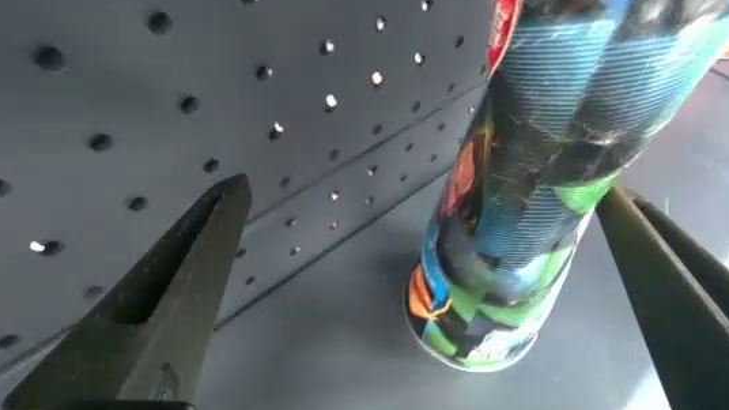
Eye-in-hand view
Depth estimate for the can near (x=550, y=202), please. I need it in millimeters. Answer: ~116 millimeters
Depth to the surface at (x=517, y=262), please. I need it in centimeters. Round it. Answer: ~14 centimeters
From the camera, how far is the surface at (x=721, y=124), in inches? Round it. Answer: ~13 inches
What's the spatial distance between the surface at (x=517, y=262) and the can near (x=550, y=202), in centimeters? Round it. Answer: ~3 centimeters
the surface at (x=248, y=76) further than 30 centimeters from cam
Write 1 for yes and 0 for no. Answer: 0
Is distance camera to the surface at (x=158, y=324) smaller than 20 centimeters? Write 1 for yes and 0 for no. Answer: 1
